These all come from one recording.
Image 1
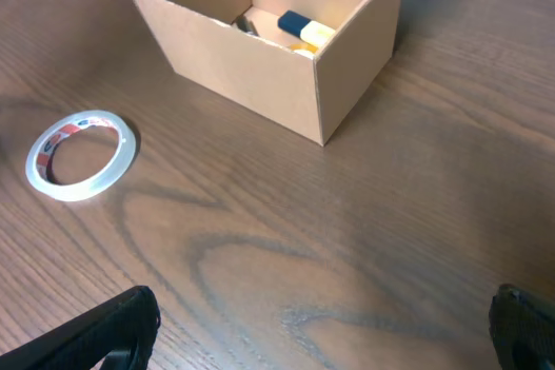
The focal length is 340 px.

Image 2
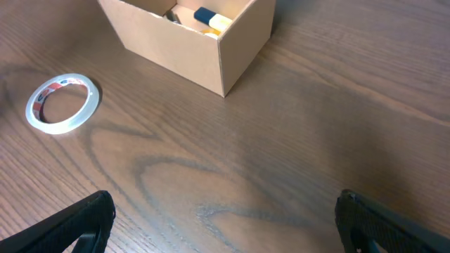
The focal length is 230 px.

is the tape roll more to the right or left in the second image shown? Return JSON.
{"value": "left"}
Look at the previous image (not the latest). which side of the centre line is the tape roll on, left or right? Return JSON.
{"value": "left"}
